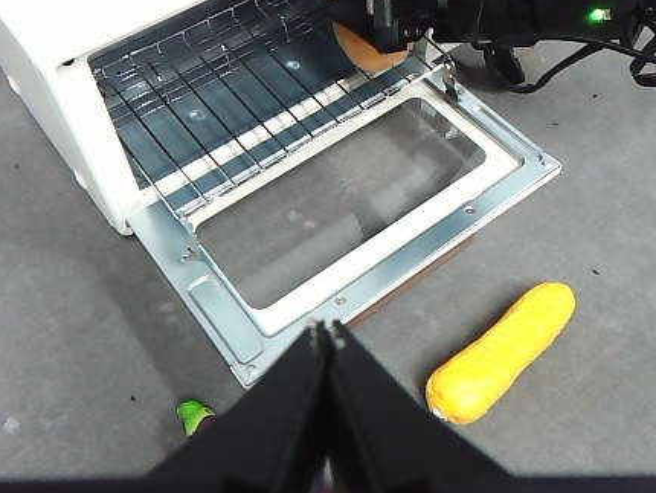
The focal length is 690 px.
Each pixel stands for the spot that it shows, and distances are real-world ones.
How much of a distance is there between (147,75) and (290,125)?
0.140 metres

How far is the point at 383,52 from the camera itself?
0.504 meters

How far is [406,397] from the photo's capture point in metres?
0.099

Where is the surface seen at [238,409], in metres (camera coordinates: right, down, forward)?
(-0.012, 0.022, 0.095)

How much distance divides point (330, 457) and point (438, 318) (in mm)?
406

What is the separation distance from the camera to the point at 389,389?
0.101 m

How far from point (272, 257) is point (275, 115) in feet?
0.392

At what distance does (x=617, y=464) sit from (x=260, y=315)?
0.251 metres

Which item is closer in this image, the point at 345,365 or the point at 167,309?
the point at 345,365

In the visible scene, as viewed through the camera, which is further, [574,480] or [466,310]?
[466,310]

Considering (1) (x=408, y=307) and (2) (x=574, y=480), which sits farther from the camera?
(1) (x=408, y=307)

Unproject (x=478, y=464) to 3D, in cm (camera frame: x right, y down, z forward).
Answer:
(1.7, 2.5, 8.1)

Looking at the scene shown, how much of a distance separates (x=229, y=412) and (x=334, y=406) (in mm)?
20

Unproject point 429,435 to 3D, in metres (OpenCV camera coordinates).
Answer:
(0.013, 0.023, 0.088)

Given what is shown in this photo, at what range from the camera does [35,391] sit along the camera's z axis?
48.7 centimetres

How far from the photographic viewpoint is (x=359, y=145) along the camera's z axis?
606 millimetres

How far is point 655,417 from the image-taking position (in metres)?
0.477

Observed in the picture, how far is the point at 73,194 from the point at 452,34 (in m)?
0.332

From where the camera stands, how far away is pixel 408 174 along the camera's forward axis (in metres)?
0.588

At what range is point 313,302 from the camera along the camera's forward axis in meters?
0.473

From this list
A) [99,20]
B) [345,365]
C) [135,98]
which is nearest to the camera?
[345,365]

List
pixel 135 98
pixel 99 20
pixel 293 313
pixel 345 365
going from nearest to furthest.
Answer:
pixel 345 365 → pixel 99 20 → pixel 293 313 → pixel 135 98

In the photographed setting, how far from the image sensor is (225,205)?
1.710 feet
